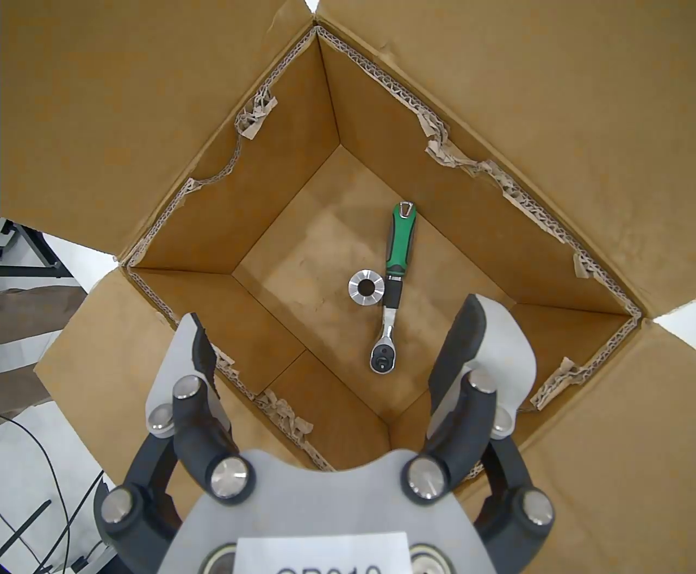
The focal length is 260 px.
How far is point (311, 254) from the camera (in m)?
0.334
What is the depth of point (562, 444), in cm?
14.9
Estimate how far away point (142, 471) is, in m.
0.072
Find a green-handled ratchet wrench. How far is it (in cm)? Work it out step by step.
Location: (399, 244)
Endpoints: (380, 374), (406, 201)
Apparent size = √((406 − 380)² + (374 − 201)²) = 175 px
True size ≈ 20.6 cm
Distance from the camera = focal length × true size / apparent size = 260 × 20.6 / 175 = 30.6 cm
